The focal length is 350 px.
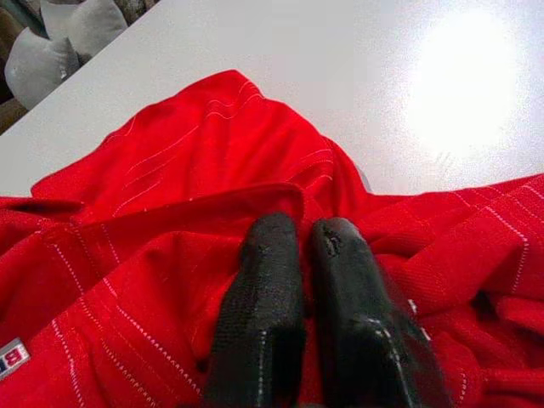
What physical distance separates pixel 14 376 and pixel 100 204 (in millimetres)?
85

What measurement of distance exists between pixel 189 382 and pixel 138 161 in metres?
0.134

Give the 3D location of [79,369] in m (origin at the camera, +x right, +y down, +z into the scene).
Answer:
(-0.050, 0.041, 0.087)

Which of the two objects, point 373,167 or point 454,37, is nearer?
point 373,167

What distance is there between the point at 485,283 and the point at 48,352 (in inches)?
4.66

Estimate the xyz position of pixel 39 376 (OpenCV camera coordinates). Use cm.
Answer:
(-6.3, 4.4, 9.1)

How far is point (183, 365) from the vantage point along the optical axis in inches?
3.26

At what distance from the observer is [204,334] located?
0.086 m

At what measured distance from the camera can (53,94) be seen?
0.370 m

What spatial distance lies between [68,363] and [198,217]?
2.22 inches

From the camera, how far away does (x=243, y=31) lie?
0.959 ft

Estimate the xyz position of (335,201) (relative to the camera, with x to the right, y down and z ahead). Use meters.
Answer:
(0.024, -0.003, 0.139)

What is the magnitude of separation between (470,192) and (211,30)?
279 mm

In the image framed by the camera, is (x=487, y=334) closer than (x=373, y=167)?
Yes

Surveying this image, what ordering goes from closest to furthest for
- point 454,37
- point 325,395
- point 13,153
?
1. point 325,395
2. point 454,37
3. point 13,153

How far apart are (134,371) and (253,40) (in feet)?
0.858

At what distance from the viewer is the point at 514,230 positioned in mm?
83

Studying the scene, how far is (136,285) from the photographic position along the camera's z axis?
0.096 metres

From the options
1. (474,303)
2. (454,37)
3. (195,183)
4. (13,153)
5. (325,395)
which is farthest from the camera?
(13,153)

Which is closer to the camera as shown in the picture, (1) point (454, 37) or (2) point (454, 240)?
(2) point (454, 240)

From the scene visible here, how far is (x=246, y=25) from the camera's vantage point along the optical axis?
0.297 metres

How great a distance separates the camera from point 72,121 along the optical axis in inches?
12.36

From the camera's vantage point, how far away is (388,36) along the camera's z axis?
217 millimetres
